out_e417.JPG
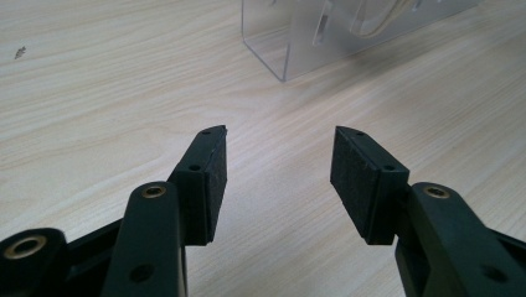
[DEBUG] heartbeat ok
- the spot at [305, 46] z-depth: 202 millimetres.
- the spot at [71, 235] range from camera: 141 millimetres.
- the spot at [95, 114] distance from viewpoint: 189 millimetres.
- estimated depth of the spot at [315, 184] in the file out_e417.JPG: 171 millimetres.
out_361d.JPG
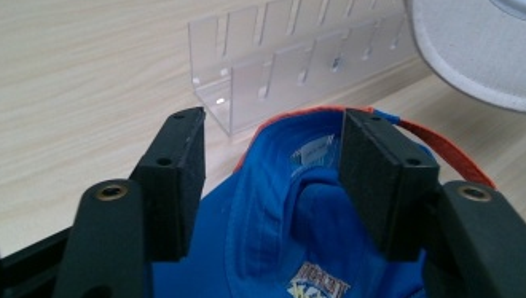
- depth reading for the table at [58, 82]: 304 millimetres.
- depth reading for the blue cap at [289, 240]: 208 millimetres.
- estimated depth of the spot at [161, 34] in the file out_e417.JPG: 248 millimetres.
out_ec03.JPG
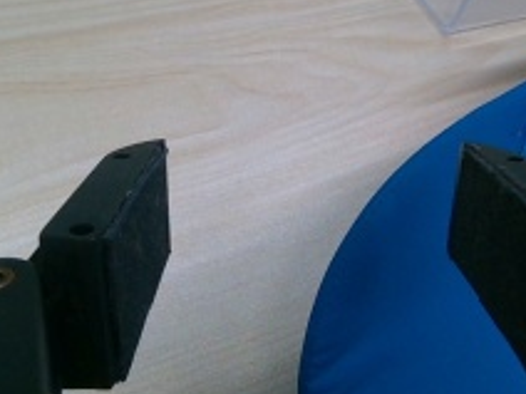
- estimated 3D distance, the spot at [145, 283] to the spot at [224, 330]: 65 millimetres.
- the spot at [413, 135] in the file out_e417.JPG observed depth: 202 millimetres.
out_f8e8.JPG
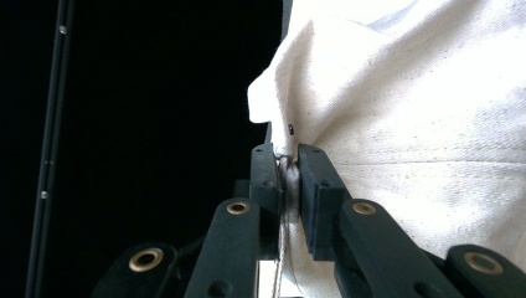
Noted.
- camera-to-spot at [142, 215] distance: 1063 millimetres.
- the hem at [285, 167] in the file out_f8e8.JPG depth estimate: 98 millimetres.
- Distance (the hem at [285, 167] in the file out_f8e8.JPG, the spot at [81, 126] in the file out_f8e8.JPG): 1023 millimetres.
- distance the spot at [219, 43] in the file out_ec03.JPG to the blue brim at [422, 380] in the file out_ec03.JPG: 146 millimetres.
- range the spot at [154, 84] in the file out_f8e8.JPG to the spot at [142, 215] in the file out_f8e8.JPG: 514 millimetres.
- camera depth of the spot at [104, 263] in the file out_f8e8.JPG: 1007 millimetres.
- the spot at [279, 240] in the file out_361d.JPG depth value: 190 millimetres.
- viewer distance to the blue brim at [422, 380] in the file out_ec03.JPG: 115 millimetres.
